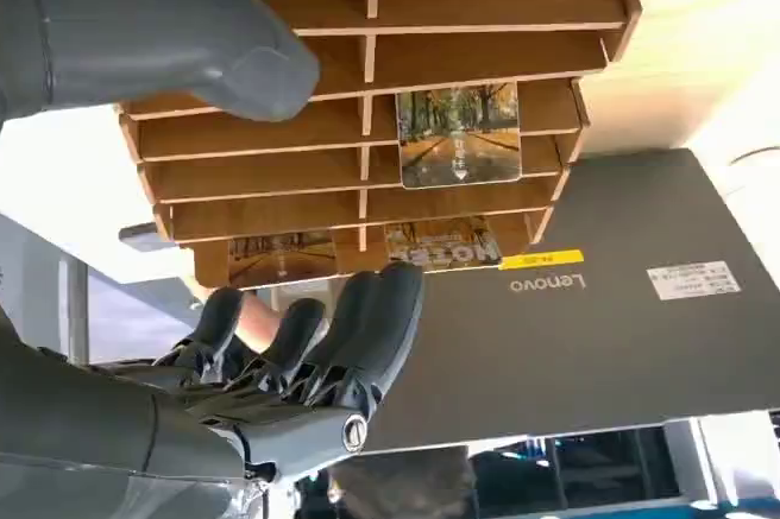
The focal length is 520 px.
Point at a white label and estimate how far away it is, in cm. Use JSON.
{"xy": [694, 278], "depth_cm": 40.9}
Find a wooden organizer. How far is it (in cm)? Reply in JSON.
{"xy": [289, 173], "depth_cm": 24.3}
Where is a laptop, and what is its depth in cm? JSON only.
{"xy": [621, 315], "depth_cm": 39.8}
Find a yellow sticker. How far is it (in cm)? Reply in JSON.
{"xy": [540, 259], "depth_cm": 42.6}
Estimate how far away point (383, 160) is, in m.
0.249
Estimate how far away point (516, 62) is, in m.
0.208
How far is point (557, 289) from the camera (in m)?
0.413
